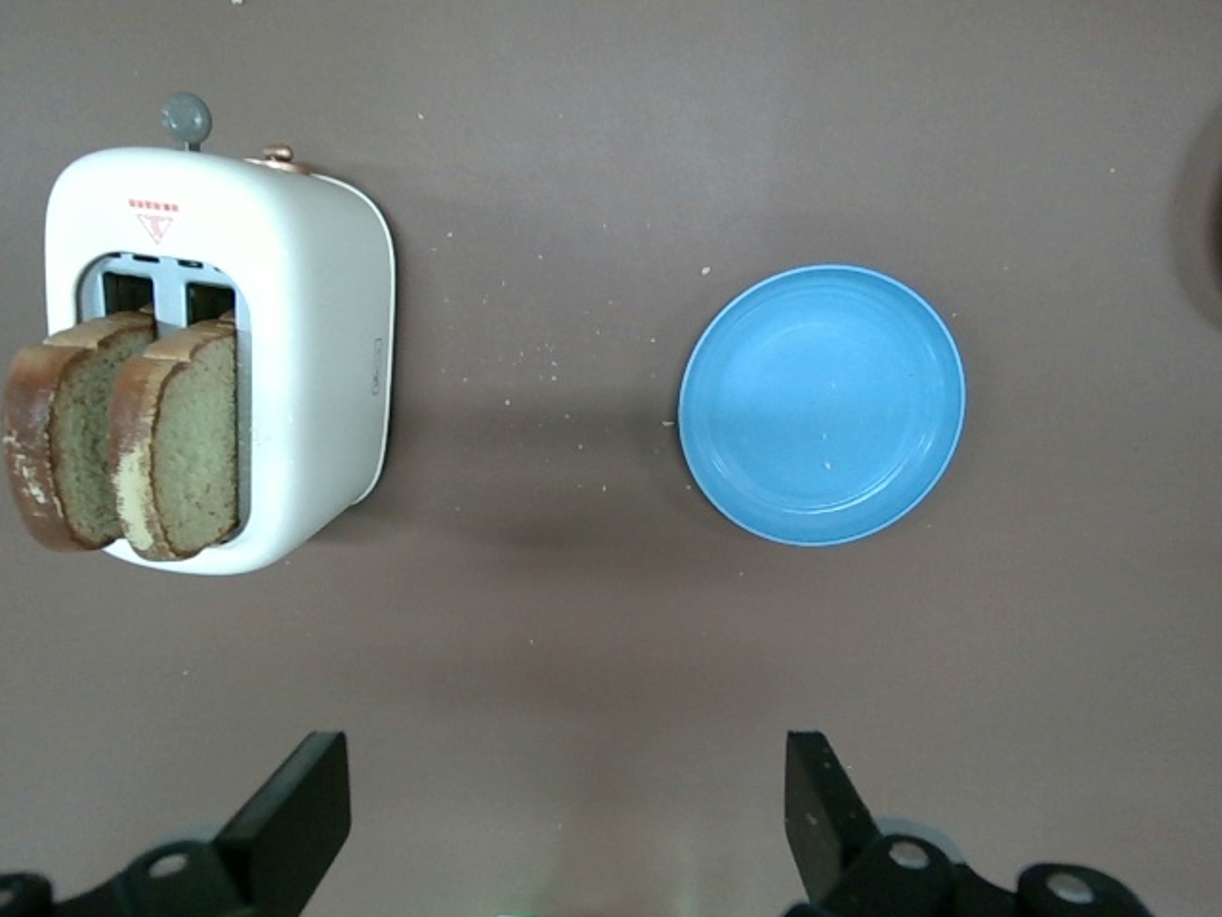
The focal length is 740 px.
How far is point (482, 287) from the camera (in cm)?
52.0
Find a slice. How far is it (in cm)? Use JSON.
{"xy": [62, 381], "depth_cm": 31.5}
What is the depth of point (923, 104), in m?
0.483
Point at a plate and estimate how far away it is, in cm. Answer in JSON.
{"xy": [825, 390], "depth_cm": 52.9}
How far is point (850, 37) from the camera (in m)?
0.473
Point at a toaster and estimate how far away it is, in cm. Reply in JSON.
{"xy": [264, 239], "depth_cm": 35.9}
